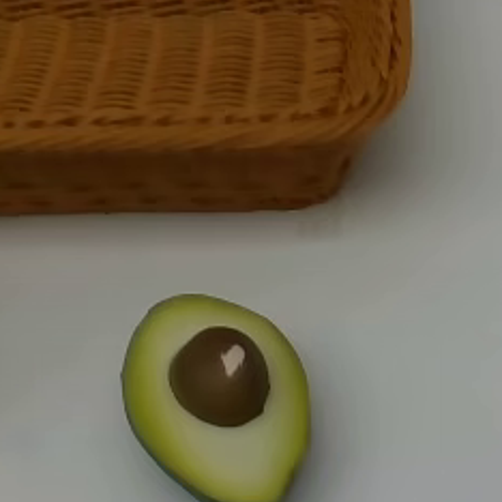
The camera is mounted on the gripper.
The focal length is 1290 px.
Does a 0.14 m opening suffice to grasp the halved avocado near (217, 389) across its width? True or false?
True
